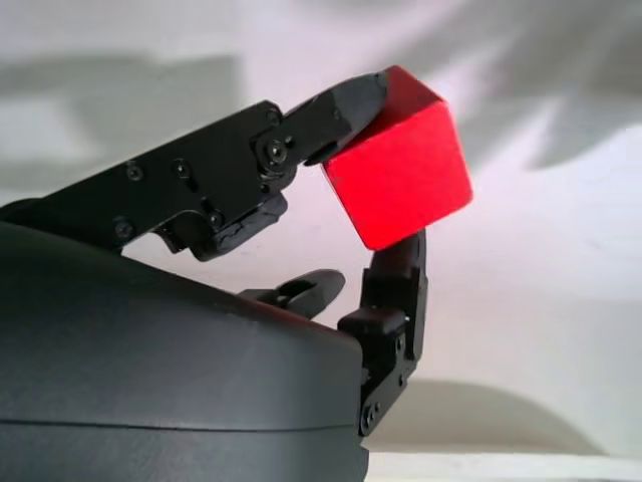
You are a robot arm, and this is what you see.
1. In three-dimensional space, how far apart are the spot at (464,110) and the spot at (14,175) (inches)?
12.7
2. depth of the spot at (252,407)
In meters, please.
0.070
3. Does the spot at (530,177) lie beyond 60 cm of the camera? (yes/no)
no
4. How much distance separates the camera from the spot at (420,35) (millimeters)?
206
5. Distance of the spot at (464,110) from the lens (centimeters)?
25.6
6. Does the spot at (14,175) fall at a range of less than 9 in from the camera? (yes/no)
no
